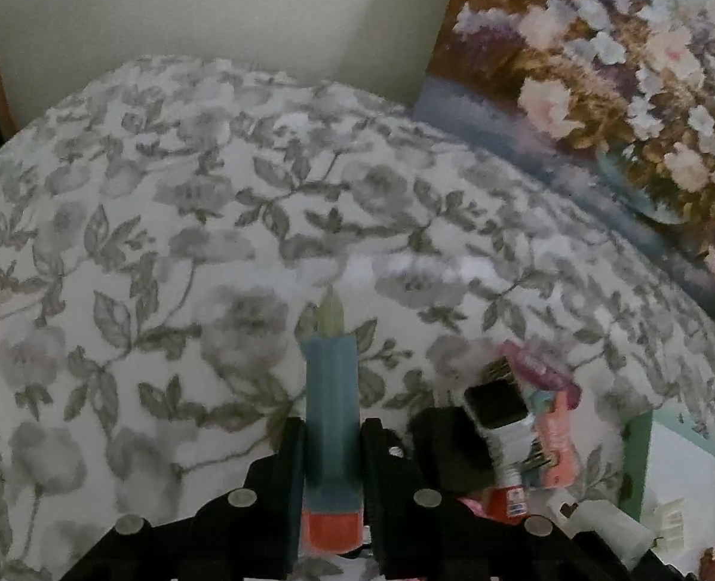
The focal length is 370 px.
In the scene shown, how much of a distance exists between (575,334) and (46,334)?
1.422 feet

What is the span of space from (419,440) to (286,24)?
1.841 feet

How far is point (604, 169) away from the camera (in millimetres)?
372

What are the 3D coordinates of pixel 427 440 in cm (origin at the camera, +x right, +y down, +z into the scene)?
(4.1, 8.3, 19.2)

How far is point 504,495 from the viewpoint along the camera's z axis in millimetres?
188

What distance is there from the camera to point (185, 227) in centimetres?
27.1

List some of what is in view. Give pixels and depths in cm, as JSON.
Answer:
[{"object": "floral tablecloth", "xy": [104, 260], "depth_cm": 24.0}]

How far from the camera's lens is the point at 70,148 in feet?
1.024

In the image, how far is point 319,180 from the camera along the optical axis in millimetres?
330

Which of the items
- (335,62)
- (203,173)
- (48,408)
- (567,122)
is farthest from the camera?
(335,62)

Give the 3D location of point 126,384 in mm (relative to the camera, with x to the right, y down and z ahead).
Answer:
(-146, 56, 194)

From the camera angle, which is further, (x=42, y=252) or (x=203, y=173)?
(x=203, y=173)

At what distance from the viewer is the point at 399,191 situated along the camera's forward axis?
0.342 m

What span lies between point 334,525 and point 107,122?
0.486m

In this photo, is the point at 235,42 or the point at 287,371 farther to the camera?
the point at 235,42

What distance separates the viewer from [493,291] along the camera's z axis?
11.56 inches

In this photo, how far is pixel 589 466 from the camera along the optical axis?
22.3 centimetres

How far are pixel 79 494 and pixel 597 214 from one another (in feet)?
1.962
